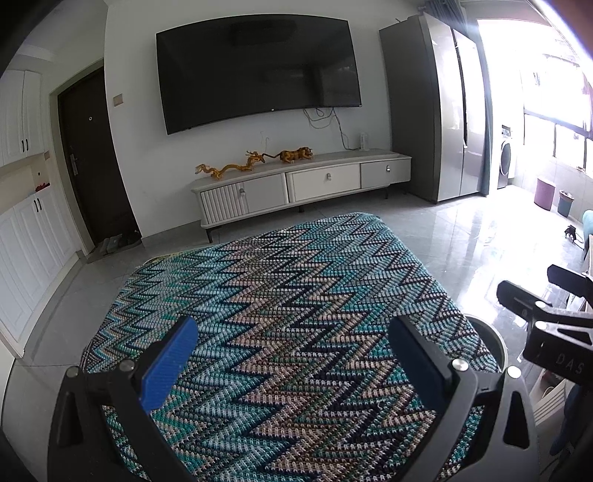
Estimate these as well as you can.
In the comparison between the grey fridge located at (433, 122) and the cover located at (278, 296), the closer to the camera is the cover.
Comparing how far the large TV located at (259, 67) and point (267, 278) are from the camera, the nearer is point (267, 278).
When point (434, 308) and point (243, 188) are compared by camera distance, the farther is point (243, 188).
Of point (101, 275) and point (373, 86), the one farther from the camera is point (373, 86).
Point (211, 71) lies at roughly one hundred fourteen centimetres from the camera.
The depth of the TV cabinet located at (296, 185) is one hundred fifty-five centimetres.
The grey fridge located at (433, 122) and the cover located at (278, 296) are one hundred eighty-seven centimetres apart.
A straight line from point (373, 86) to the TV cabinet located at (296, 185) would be one hundred twenty-six centimetres long.
